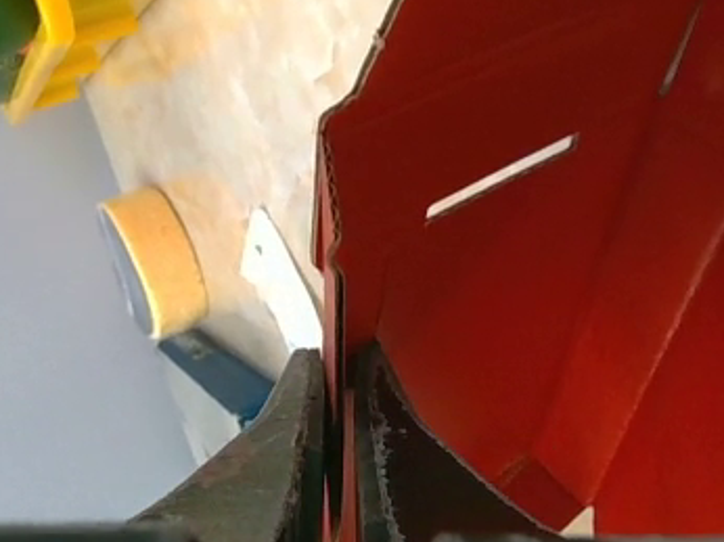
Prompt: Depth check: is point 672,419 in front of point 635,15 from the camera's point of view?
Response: no

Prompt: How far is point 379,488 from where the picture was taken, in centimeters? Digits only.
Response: 8.6

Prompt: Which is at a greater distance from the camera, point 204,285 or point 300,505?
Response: point 204,285

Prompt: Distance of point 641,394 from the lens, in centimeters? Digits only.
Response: 18.9

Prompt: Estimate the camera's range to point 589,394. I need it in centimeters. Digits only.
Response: 20.2

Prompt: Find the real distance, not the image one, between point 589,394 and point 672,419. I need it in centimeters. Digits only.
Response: 2.3

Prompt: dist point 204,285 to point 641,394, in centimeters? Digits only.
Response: 39.3

